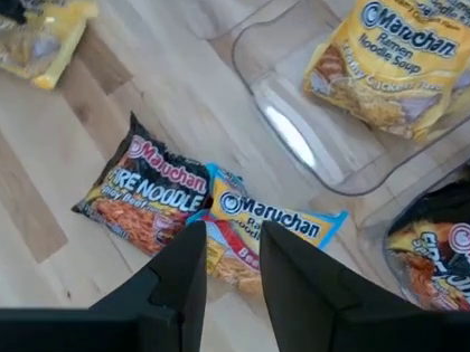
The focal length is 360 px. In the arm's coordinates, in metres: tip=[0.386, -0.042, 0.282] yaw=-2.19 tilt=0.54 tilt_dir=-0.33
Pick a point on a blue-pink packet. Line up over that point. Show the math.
Blue-pink packet: at (232, 238)
Where the gripper would land: (257, 235)
Gap right in the picture ~ -0.021 m
Gap up in the picture ~ -0.003 m
Picture right, in the arm's axes = (cos(yaw), sin(yaw)) = (cos(-2.19), sin(-2.19)) = (-0.580, -0.814)
Picture up, in the arm's axes = (-sin(yaw), cos(yaw)) = (0.814, -0.580)
Move = gap right * picture right + gap up * picture up = -0.021 * (-0.580, -0.814) + (-0.003) * (0.814, -0.580) = (0.010, 0.019) m
New position = tip + move = (0.386, -0.042) + (0.010, 0.019) = (0.396, -0.023) m
Distance to move = sqrt(0.010**2 + 0.019**2) = 0.021 m
Lined up to begin with (within 0.02 m)? 0.021 >= 0.02, so no
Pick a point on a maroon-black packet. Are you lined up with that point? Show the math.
Maroon-black packet: at (146, 190)
Where the gripper would land: (257, 235)
Gap right in the picture ~ -0.105 m
Gap up in the picture ~ 0.043 m
Picture right, in the arm's axes = (cos(yaw), sin(yaw)) = (cos(-2.19), sin(-2.19)) = (-0.580, -0.814)
Picture up, in the arm's axes = (-sin(yaw), cos(yaw)) = (0.814, -0.580)
Move = gap right * picture right + gap up * picture up = -0.105 * (-0.580, -0.814) + 0.043 * (0.814, -0.580) = (0.096, 0.061) m
New position = tip + move = (0.386, -0.042) + (0.096, 0.061) = (0.482, 0.019) m
Distance to move = sqrt(0.096**2 + 0.061**2) = 0.114 m
Lined up (within 0.02 m)? 0.114 >= 0.02, so no
